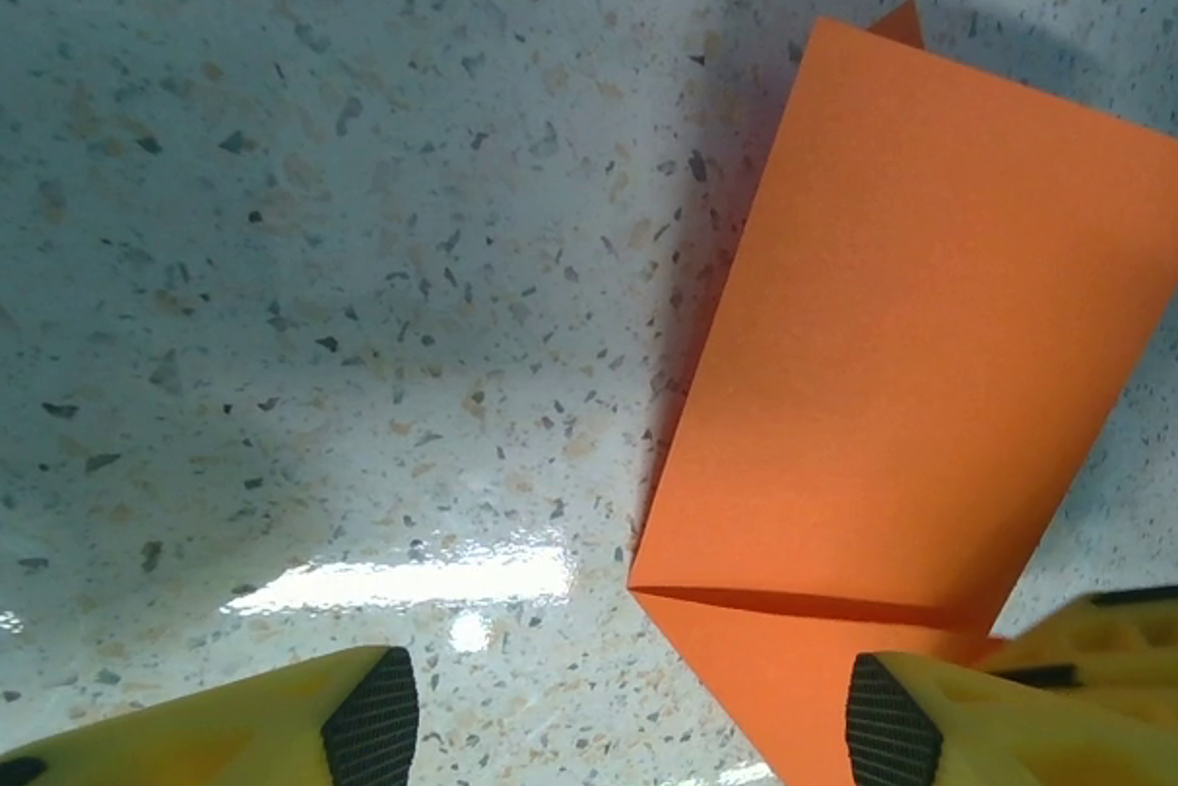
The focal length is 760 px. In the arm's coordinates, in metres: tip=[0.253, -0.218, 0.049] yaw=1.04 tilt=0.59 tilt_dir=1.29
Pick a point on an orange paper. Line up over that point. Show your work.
Orange paper: at (967, 251)
Where the gripper would land: (501, 546)
Error right in the image ≈ 0.078 m
Error up in the image ≈ 0.046 m
Image right, in the arm's axes = (cos(yaw), sin(yaw)) = (cos(1.04), sin(1.04)) = (0.506, 0.862)
Image up, in the arm's axes = (-sin(yaw), cos(yaw)) = (-0.862, 0.506)
Move = error right × image right + error up × image up = 0.078 × (0.506, 0.862) + 0.046 × (-0.862, 0.506) = (0.000, 0.091) m
Target = tip + move = (0.253, -0.218) + (0.000, 0.091) = (0.253, -0.127) m
Distance to move = √(0.000² + 0.091²) = 0.091 m
Lined up before moving (within 0.02 m)? 0.091 ≥ 0.02, so no
